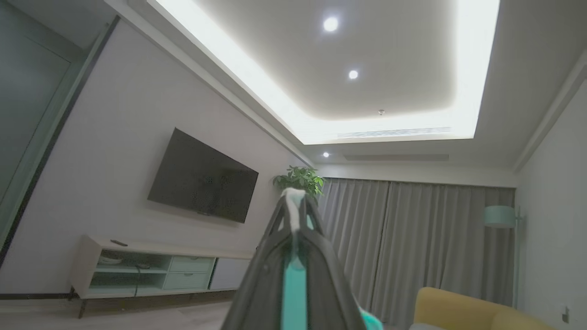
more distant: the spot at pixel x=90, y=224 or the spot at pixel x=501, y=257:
spot at pixel x=501, y=257
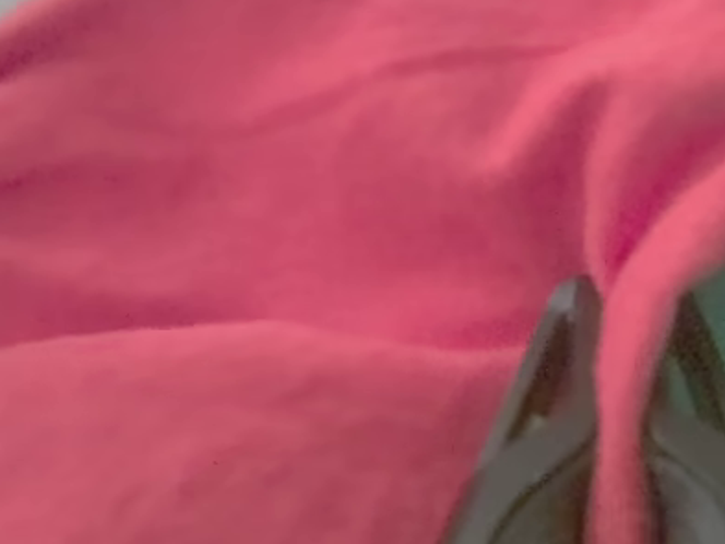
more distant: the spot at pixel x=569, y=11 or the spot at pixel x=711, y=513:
spot at pixel x=569, y=11
